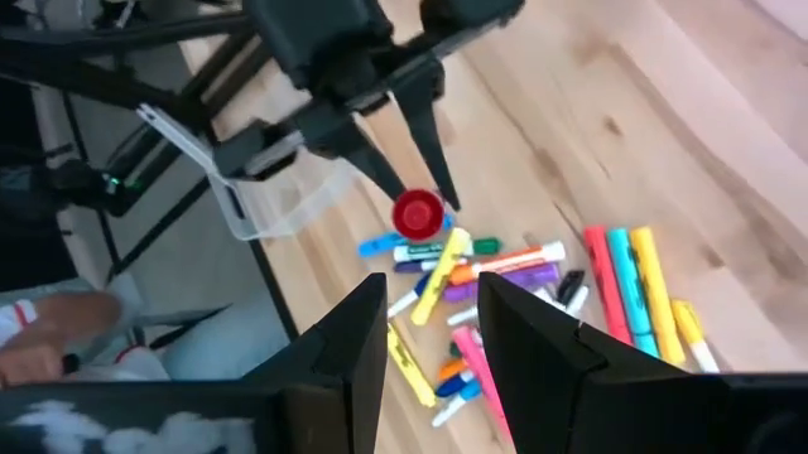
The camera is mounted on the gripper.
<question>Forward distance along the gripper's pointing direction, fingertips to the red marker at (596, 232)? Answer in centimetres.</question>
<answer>Roughly 25.5cm.</answer>
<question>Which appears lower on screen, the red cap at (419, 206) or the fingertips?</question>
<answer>The fingertips.</answer>
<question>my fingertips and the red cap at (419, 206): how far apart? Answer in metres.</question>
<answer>Roughly 0.043m.</answer>
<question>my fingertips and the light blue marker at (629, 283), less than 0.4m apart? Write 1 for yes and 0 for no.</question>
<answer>1</answer>
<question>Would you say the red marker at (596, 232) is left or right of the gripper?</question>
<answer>Right.</answer>
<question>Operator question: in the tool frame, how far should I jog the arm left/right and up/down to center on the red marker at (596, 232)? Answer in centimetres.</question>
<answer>16.7cm right and 8.4cm down.</answer>
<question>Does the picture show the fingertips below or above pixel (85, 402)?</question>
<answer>Above.</answer>
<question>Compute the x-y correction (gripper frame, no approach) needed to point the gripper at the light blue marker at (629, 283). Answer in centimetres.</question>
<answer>19.0cm right and 12.0cm down.</answer>
